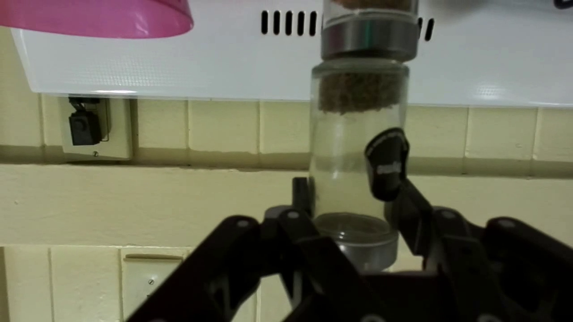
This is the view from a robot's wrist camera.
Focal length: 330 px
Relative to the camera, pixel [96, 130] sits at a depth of 14 inches.
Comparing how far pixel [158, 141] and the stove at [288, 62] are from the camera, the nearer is the stove at [288, 62].
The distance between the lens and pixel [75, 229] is 15 inches.
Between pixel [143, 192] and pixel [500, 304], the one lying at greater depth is pixel [143, 192].
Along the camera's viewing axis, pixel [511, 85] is 13 inches out.
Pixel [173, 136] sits 15 inches from the camera.
